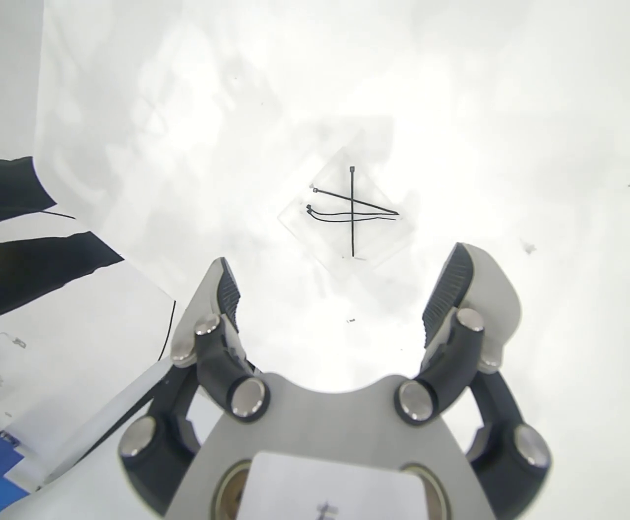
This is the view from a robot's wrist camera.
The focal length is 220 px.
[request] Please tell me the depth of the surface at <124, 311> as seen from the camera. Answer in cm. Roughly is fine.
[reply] It's roughly 150cm from the lens.
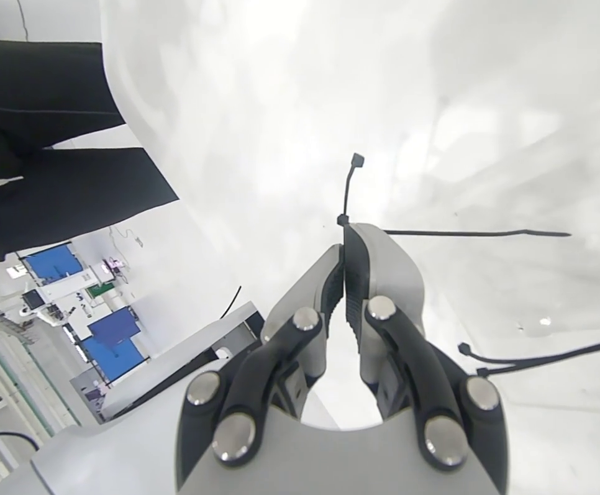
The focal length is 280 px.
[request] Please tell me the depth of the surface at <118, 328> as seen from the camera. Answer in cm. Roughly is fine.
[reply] It's roughly 452cm from the lens.
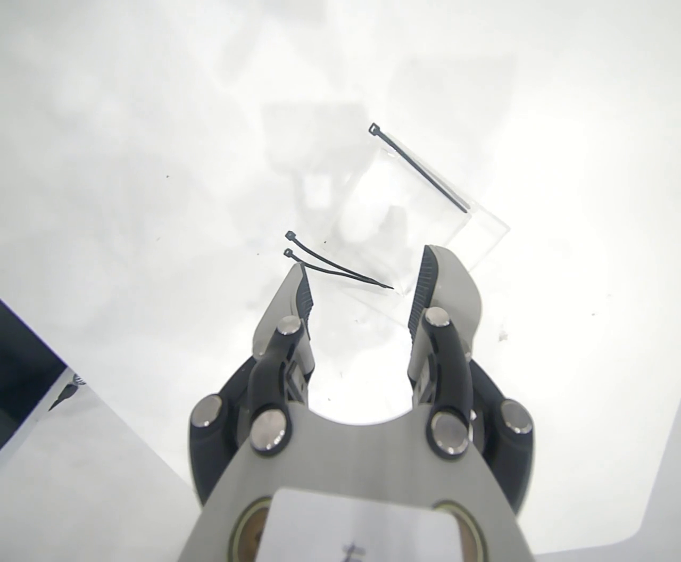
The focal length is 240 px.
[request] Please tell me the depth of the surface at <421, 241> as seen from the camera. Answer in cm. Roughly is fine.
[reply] It's roughly 19cm from the lens.
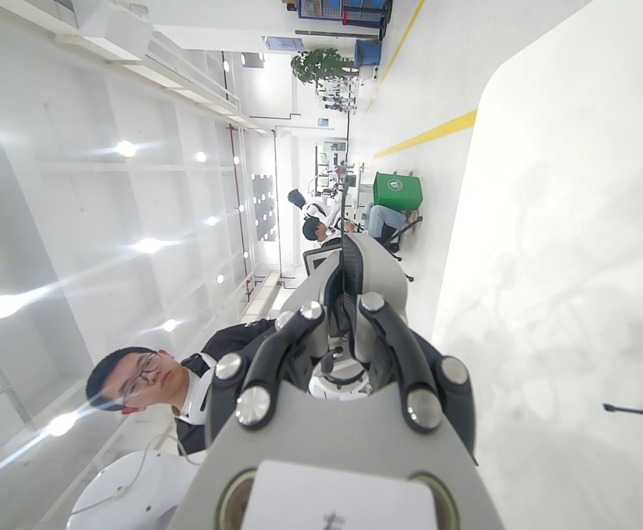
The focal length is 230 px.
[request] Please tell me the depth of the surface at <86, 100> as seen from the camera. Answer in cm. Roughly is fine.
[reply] It's roughly 332cm from the lens.
